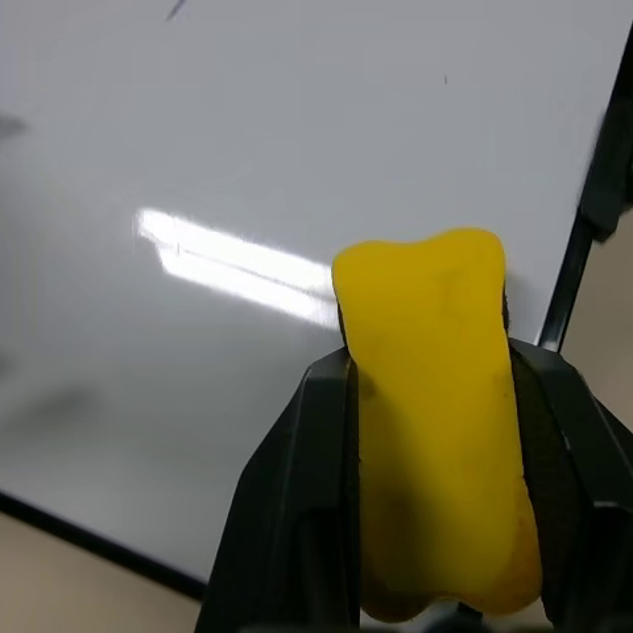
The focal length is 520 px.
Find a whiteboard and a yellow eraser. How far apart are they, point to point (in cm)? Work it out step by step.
Whiteboard: pixel (169, 183), depth ≈ 13.2 cm
Yellow eraser: pixel (447, 528), depth ≈ 8.2 cm
Difference across the image ≈ 9.3 cm
Depth difference = 13.2 - 8.2 = 5.0 cm
Straight-line distance = √(difference across the image² + depth difference²) = √(9.3² + 5.0²) = 10.6 cm
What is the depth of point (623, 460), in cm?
6.7
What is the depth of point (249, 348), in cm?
11.9
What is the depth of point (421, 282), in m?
0.102
